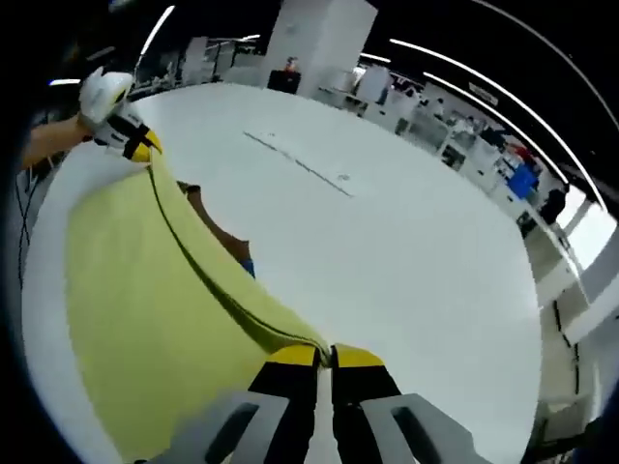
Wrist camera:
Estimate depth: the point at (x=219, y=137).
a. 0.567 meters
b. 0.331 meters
b.
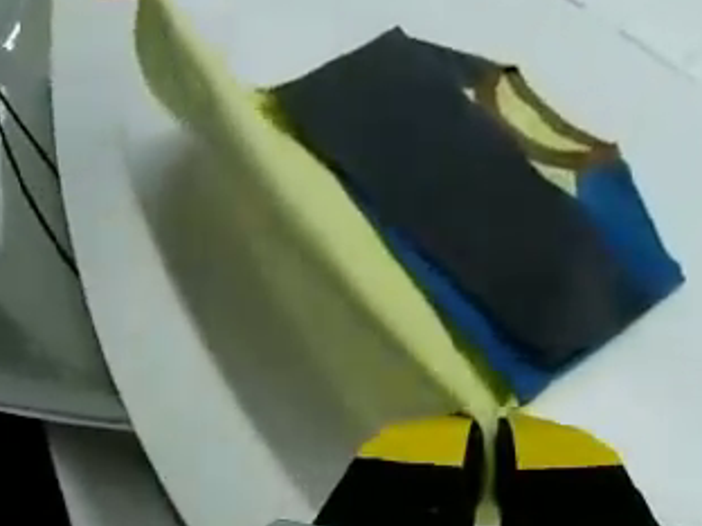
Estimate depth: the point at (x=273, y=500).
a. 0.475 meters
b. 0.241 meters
b.
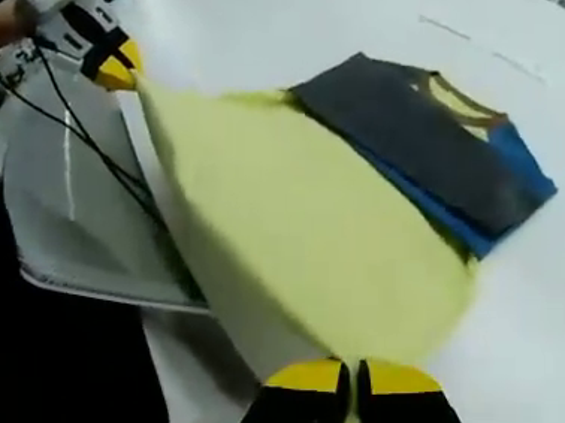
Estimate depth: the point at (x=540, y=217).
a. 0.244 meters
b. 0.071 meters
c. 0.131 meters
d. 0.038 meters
a.
